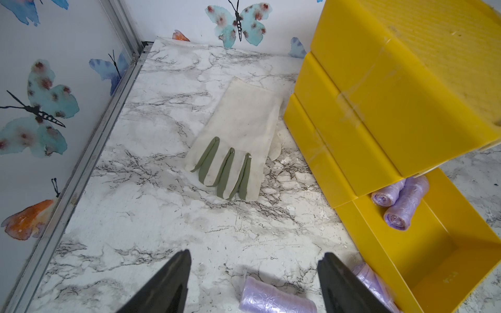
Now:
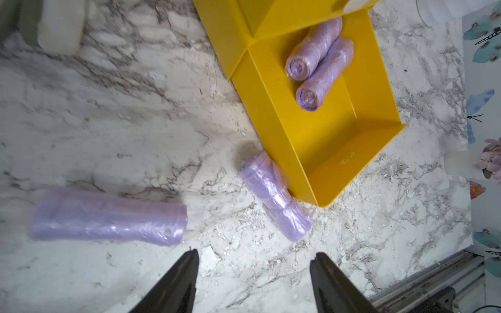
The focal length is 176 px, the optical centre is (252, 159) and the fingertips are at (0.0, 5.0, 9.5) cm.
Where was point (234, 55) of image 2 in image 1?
[341, 200]
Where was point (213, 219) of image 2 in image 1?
out of view
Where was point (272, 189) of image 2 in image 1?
[380, 299]
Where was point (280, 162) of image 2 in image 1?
[381, 274]
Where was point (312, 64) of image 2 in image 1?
[394, 197]
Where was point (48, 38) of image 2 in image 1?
[249, 195]
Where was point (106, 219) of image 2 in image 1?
[275, 303]
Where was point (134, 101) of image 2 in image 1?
[279, 223]
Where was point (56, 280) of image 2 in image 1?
out of view
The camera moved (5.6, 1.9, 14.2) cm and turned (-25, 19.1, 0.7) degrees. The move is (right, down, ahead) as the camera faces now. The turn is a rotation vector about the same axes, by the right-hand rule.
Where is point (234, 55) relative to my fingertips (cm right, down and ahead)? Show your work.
In image 1: (341, 200)
Lens distortion: small, but non-square pixels can throw off triangulation
Depth: about 16.1 cm
Right of the camera: about -1.7 cm
Down from the camera: about -9.0 cm
Offset = (right, down, depth) - fingertips = (-1.7, -9.0, 16.1) - (0.0, 5.0, 9.5) = (-1.7, -14.0, 6.6) cm
Between the fingers? no
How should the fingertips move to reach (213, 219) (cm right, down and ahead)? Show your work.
In image 1: out of view, so can't triangulate
Depth: about 19.7 cm
Right of the camera: about -4.5 cm
Down from the camera: about 6.3 cm
Offset = (right, down, depth) - fingertips = (-4.5, 6.3, 19.7) - (0.0, 5.0, 9.5) = (-4.5, 1.3, 10.2) cm
Between the fingers? no
